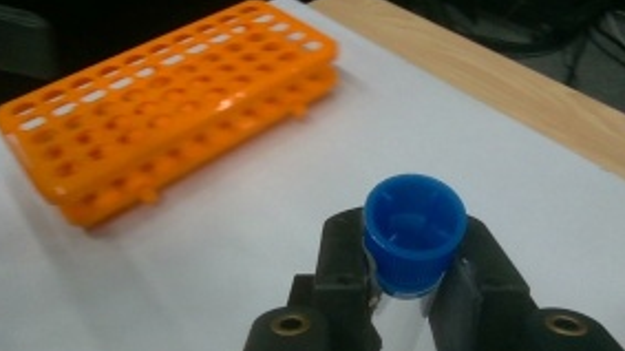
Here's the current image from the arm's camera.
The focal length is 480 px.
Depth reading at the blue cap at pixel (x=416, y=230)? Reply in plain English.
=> Measured from the camera, the blue cap at pixel (x=416, y=230) is 8.0 cm away.
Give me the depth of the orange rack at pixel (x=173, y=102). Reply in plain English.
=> The orange rack at pixel (x=173, y=102) sits 34.8 cm from the camera.
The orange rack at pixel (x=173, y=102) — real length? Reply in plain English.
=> The maximum extent of the orange rack at pixel (x=173, y=102) is roughly 23.9 cm.
